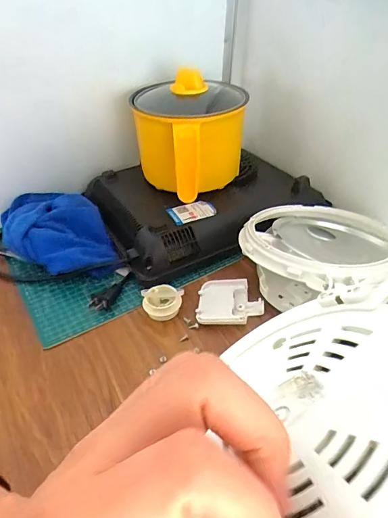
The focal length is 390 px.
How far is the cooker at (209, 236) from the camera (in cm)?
63.0
